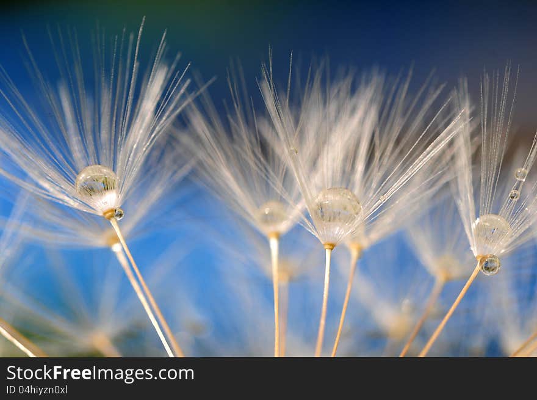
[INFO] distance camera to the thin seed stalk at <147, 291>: 3cm
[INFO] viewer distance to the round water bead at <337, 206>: 3cm
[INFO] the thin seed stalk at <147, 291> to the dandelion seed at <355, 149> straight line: 1cm
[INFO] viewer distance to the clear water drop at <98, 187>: 3cm
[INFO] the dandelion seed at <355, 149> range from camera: 3cm
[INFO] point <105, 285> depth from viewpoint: 4cm
